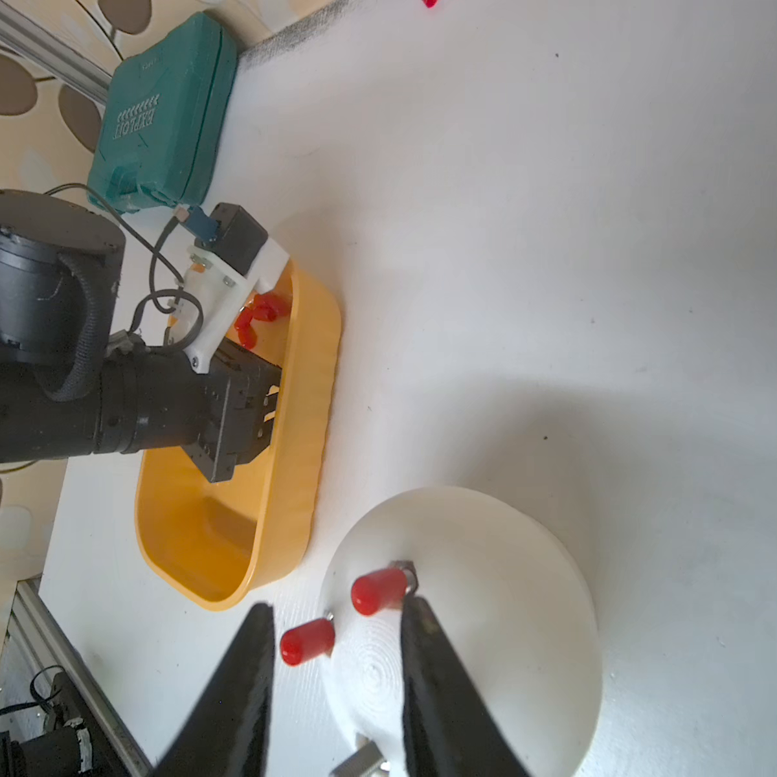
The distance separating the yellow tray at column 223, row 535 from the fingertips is 328 millimeters.
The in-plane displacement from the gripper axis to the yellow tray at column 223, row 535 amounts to 100 millimeters left and 208 millimeters down.
